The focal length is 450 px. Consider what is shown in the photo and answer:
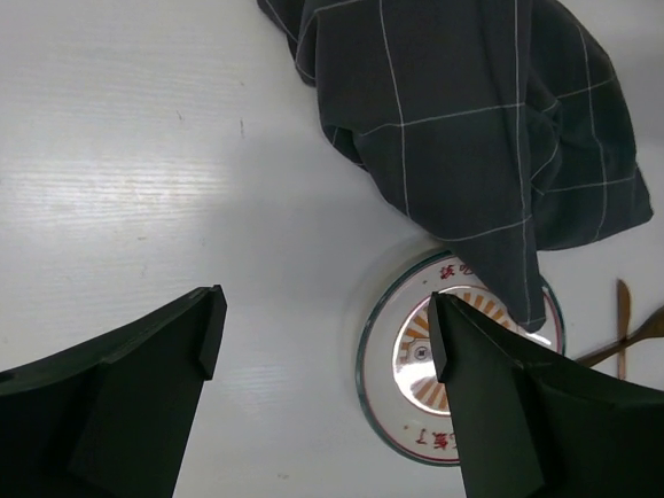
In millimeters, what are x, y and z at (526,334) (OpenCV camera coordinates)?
(180, 79, 409)

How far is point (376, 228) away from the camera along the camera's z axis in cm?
37.7

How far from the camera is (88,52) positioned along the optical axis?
1.046ft

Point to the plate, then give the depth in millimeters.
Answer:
[405,413], 410 millimeters

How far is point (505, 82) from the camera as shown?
1.023 ft

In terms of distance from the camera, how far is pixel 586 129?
0.37 m

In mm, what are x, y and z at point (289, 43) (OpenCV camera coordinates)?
(-32, -154, 336)

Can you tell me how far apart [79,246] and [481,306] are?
0.33 metres

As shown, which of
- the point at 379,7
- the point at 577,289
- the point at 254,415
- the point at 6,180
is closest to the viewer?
the point at 379,7

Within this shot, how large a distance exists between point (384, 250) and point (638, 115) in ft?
0.91

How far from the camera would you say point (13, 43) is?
309 millimetres

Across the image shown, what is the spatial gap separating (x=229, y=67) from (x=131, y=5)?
0.08 meters

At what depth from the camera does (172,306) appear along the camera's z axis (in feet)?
0.42

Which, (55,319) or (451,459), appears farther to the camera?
(451,459)

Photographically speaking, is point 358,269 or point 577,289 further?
point 577,289

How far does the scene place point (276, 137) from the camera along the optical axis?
1.153 ft

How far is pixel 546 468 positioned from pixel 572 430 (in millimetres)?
12

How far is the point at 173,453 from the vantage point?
0.12 meters
